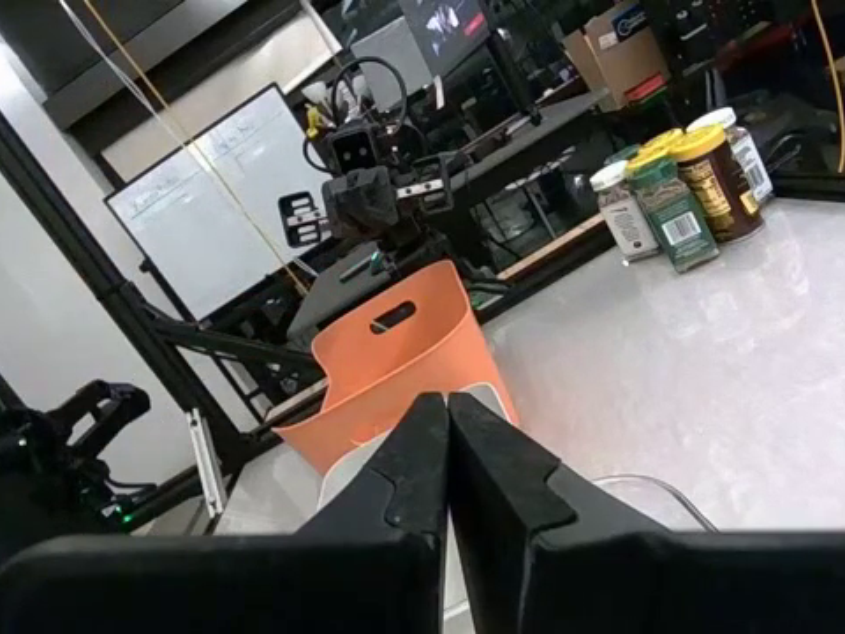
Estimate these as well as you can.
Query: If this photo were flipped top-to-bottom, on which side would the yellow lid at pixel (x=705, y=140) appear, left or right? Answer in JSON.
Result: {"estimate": "right"}
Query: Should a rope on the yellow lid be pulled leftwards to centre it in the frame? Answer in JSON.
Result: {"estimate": "yes"}
